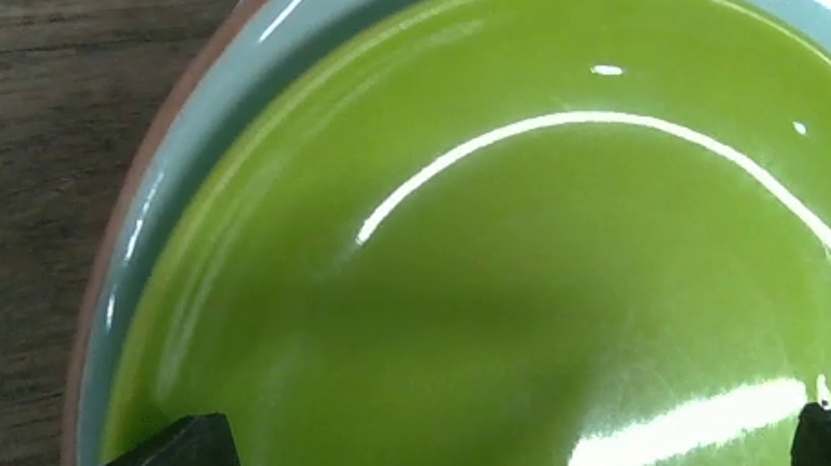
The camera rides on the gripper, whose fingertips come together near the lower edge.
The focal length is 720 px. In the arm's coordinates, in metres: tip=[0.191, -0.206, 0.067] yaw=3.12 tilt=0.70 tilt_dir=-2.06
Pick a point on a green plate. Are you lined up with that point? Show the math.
Green plate: pixel (514, 290)
Going straight down, the gripper lands at: (456, 429)
Gap right in the image ≈ 0.010 m
Gap up in the image ≈ 0.023 m
Image right, in the arm's axes = (cos(yaw), sin(yaw)) = (cos(3.12), sin(3.12)) = (-1.000, 0.022)
Image up, in the arm's axes = (-sin(yaw), cos(yaw)) = (-0.022, -1.000)
Move = gap right × image right + gap up × image up = 0.010 × (-1.000, 0.022) + 0.023 × (-0.022, -1.000) = (-0.011, -0.023) m
Goal = tip + move = (0.191, -0.206) + (-0.011, -0.023) = (0.180, -0.229) m
Length of the move = √((-0.011)² + (-0.023)²) = 0.025 m
Lined up (within 0.02 m)? 0.025 ≥ 0.02, so no
